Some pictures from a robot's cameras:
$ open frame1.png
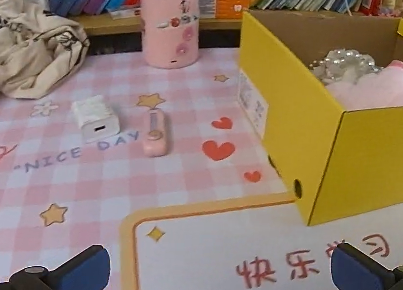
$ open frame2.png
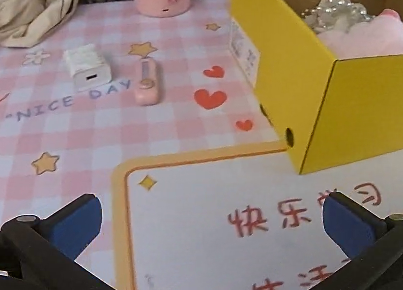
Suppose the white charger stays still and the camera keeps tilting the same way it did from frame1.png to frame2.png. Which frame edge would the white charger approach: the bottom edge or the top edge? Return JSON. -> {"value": "the top edge"}
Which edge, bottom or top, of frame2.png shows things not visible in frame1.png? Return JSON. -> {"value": "bottom"}
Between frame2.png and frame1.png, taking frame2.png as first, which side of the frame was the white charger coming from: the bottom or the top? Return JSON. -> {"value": "the top"}
